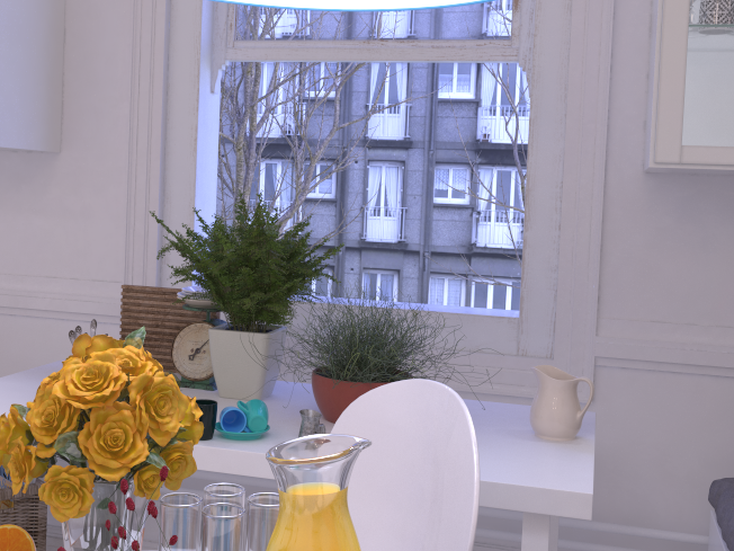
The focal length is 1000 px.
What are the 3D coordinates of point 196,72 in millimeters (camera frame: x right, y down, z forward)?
(-536, -637, 3089)

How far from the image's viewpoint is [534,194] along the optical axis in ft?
9.46

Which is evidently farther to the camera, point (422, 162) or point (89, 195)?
point (422, 162)

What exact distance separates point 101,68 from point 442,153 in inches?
134

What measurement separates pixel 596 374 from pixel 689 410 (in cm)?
26

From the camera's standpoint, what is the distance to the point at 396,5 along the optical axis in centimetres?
141

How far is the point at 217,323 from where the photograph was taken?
2660 mm

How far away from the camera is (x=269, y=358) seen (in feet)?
8.08

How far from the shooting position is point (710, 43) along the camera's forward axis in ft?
7.68

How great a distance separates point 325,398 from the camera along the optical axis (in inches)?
89.3

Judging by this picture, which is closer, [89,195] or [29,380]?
[29,380]

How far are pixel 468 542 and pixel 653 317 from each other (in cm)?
152

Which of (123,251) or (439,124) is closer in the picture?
(123,251)

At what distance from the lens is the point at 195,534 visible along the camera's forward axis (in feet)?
3.46

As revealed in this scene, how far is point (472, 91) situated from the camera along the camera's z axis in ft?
20.3

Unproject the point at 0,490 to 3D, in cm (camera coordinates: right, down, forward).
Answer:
(-103, 60, 278)

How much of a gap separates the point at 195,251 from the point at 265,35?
103 centimetres

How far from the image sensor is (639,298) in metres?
2.80

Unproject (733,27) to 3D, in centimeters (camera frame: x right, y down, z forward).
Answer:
(84, -57, 233)

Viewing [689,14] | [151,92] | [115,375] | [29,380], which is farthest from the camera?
[151,92]

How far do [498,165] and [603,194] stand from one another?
3.41 metres

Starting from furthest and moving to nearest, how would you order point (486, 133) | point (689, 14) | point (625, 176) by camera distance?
point (486, 133) → point (625, 176) → point (689, 14)

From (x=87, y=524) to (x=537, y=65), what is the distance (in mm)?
2116
